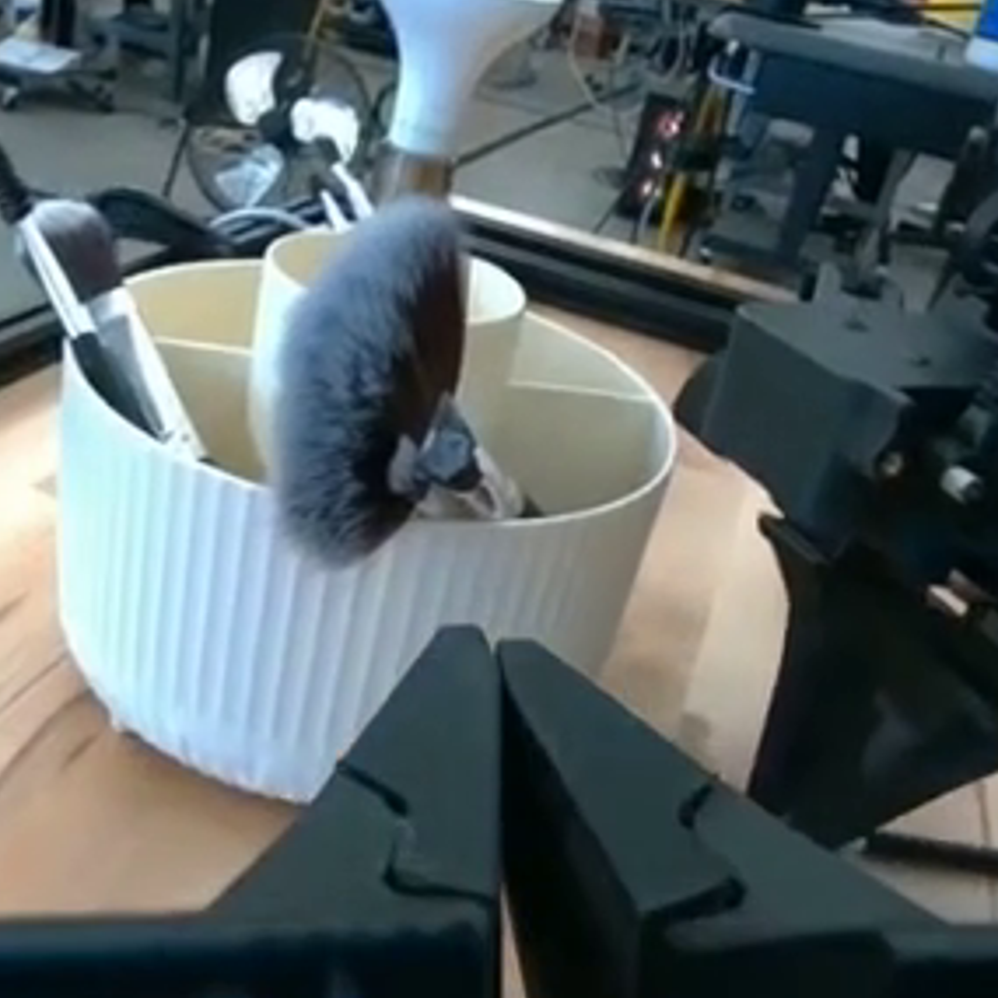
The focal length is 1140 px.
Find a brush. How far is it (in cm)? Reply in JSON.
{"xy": [379, 460], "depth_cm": 19.4}
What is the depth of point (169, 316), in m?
0.309
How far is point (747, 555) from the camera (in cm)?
42.1
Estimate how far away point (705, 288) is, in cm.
65.1
